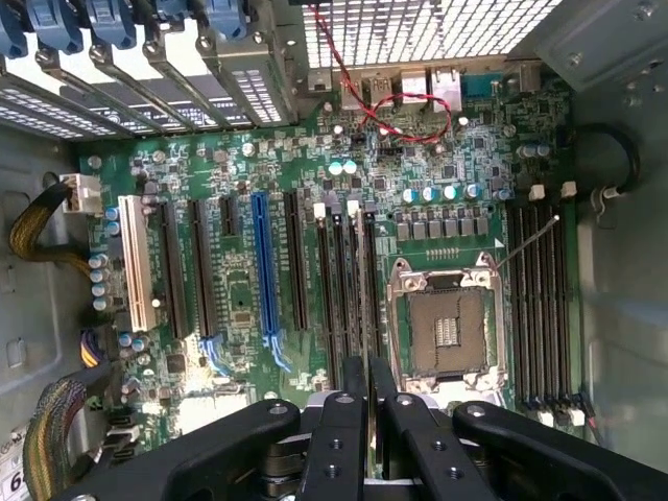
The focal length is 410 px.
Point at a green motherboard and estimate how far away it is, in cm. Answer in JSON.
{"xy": [252, 213], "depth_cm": 27.2}
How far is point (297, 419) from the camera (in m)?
0.10
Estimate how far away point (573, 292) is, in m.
0.28
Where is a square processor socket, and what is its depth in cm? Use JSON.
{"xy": [446, 317], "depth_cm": 27.5}
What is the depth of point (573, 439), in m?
0.09
